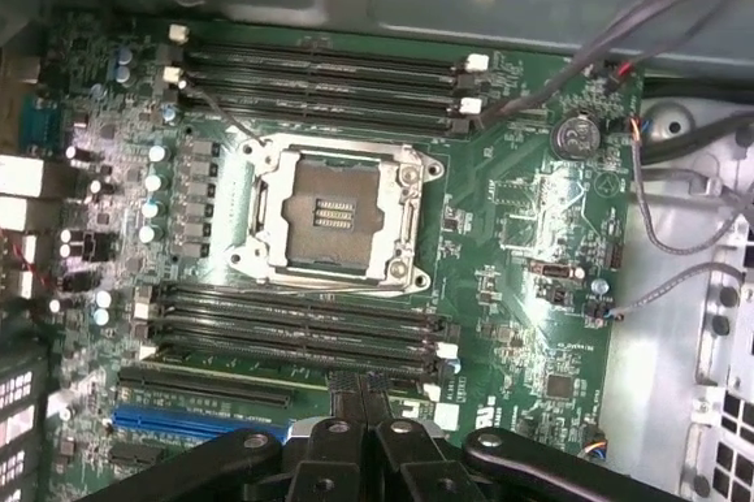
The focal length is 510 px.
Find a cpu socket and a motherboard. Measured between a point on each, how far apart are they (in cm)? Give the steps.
Cpu socket: at (333, 217), depth ≈ 25.8 cm
Motherboard: at (293, 210), depth ≈ 25.8 cm
Gap in the image plane ≈ 2.1 cm
Depth gap = 25.8 - 25.8 = 0.0 cm
Straight-line distance = sqrt(gap in the image plane^2 + depth gap^2) = sqrt(2.1^2 + 0.0^2) = 2.1 cm
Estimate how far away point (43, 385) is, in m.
0.27
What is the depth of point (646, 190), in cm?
26.7
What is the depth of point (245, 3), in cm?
25.0
